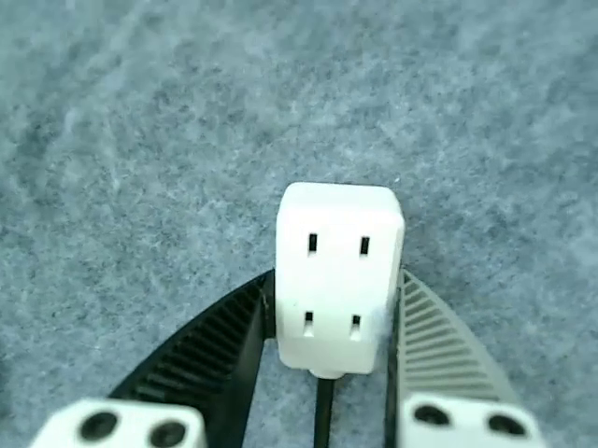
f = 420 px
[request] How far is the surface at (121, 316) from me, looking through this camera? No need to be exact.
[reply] It's 13 centimetres away.
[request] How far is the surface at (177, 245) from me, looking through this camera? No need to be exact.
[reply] It's 12 centimetres away.
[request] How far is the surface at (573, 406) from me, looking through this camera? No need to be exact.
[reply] It's 14 centimetres away.
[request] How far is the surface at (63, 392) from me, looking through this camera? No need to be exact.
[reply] It's 14 centimetres away.
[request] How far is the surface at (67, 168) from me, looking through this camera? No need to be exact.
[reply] It's 12 centimetres away.
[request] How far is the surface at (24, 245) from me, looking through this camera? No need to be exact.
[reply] It's 12 centimetres away.
